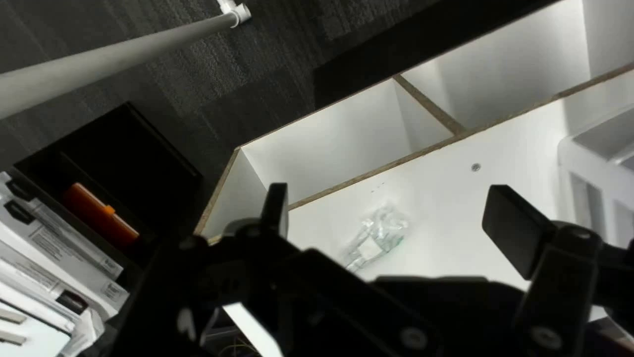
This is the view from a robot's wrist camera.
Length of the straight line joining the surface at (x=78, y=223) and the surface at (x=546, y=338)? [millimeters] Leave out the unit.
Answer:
799
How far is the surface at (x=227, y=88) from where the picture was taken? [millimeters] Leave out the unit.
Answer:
1066
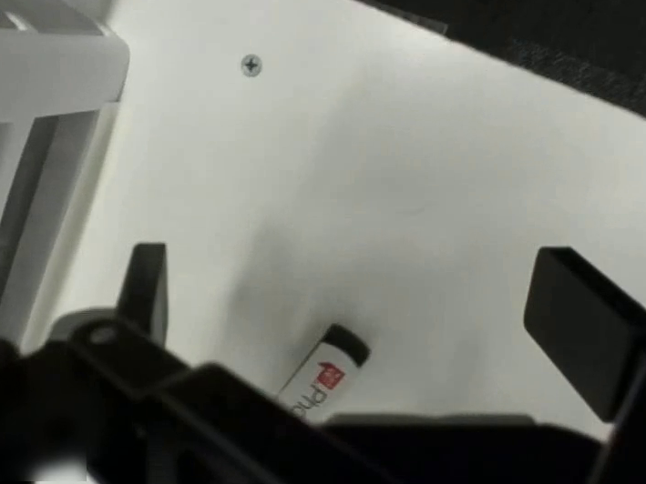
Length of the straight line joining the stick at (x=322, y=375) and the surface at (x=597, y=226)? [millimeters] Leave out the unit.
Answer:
110
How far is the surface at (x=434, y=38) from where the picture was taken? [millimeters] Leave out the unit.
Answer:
237
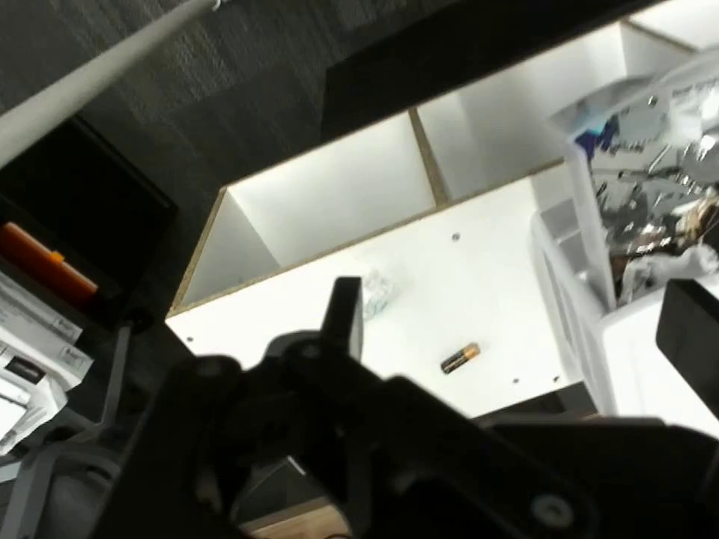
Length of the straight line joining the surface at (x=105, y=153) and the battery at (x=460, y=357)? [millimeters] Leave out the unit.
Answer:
993
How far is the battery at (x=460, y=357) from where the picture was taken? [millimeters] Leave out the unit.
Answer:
581
